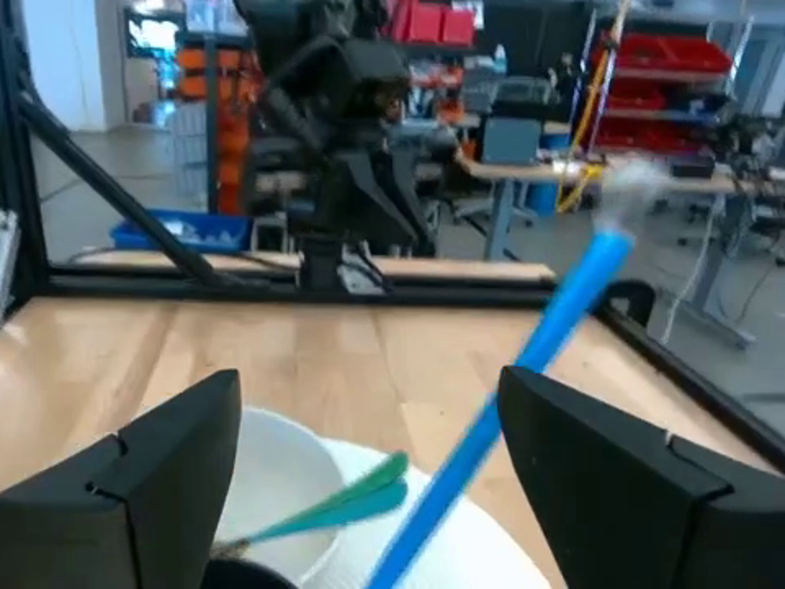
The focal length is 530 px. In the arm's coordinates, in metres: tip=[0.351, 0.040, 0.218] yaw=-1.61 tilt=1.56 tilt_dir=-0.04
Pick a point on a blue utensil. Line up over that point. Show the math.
Blue utensil: at (560, 334)
Where the gripper would land: below the image
Offset right in the image ~ 0.039 m
Offset up in the image ~ 0.004 m
Image right, in the arm's axes = (cos(yaw), sin(yaw)) = (cos(-1.61), sin(-1.61)) = (-0.039, -0.999)
Image up, in the arm's axes = (-sin(yaw), cos(yaw)) = (0.999, -0.039)
Move = offset right * image right + offset up * image up = 0.039 * (-0.039, -0.999) + 0.004 * (0.999, -0.039) = (0.002, -0.039) m
New position = tip + move = (0.351, 0.040) + (0.002, -0.039) = (0.353, 0.001) m
Length of the move = sqrt(0.002**2 + (-0.039)**2) = 0.039 m
Lined up before moving (within 0.02 m)? 0.039 >= 0.02, so no
